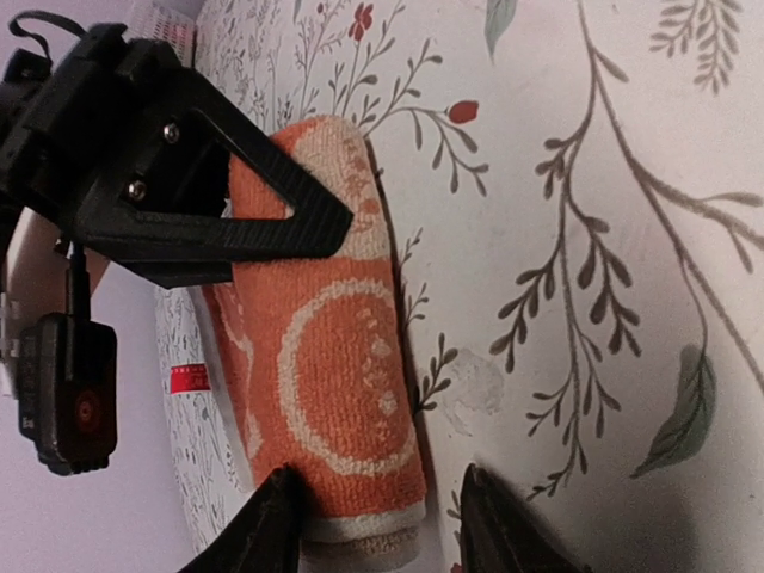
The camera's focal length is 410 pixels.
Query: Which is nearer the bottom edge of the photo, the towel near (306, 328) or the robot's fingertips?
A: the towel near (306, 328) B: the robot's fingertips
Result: B: the robot's fingertips
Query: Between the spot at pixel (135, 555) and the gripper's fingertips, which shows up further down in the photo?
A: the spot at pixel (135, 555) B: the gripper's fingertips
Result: A: the spot at pixel (135, 555)
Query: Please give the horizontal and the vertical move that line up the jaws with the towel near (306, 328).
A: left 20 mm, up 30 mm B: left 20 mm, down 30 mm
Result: A: left 20 mm, up 30 mm
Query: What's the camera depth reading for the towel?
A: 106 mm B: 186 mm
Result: A: 106 mm
